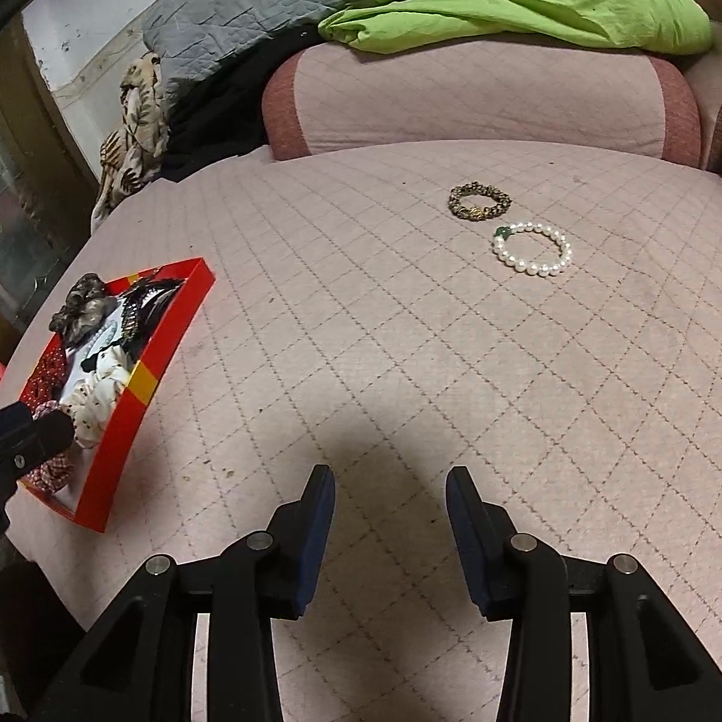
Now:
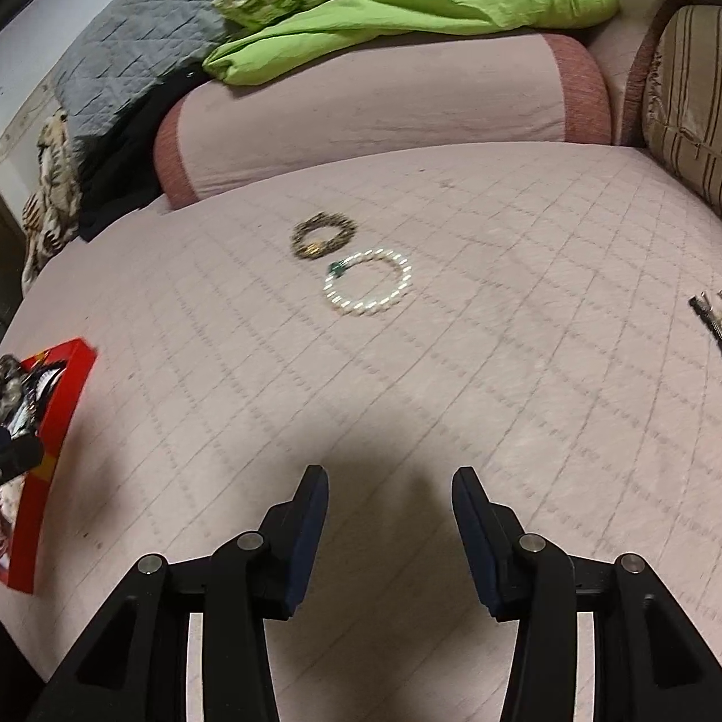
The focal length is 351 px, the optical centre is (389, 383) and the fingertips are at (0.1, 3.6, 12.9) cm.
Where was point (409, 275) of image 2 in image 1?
[570, 251]
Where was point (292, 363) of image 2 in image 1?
[477, 306]
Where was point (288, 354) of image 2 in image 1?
[470, 298]
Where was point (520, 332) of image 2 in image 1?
[662, 313]
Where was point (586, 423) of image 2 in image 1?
[711, 389]
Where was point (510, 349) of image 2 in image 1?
[656, 324]
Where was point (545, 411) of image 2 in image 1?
[685, 376]
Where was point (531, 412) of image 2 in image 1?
[676, 375]
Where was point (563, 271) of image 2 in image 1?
[684, 272]
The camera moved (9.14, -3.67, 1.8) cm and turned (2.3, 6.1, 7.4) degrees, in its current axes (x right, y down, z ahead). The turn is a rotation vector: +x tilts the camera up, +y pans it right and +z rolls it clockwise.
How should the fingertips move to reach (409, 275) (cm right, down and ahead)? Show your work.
Same point in image 1: (570, 251)
Lens distortion: too large to triangulate
Depth ≈ 24.5 cm
Right of the camera ≈ 1.4 cm
Down from the camera ≈ -7.8 cm
From the fingertips = (right, down, depth) − fingertips = (1.4, -7.8, 24.5) − (0.1, 3.6, 12.9) = (1.3, -11.4, 11.6) cm
Between the fingers? no
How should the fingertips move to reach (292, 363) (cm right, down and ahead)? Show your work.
Same point in image 1: (477, 306)
Lens distortion: small
With the camera's turn undone = (477, 306) rotated by (-2.3, -6.1, -7.4) degrees = (428, 314)
Parallax in x = 428 − 292 = 136 px
Pixels from centre = 428 − 389 = 39 px
Depth = (focal length × move right − pixels from centre × move ahead) ÷ parallax = (351 × 9.14 − 39 × 1.8) ÷ 136 = (3208.14 − 70.2) ÷ 136 = 3137.94 ÷ 136 = 23.1 cm
Right of the camera = (x − centre x) × depth ÷ focal length = (292 − 389) × 23.1 ÷ 351 = -6.4 cm
Down from the camera = (y − centre y) × depth ÷ focal length = (363 − 383) × 23.1 ÷ 351 = -1.3 cm
From the fingertips = (right, down, depth) − fingertips = (-6.4, -1.3, 23.1) − (0.1, 3.6, 12.9) = (-6.5, -4.9, 10.2) cm
Between the fingers? no
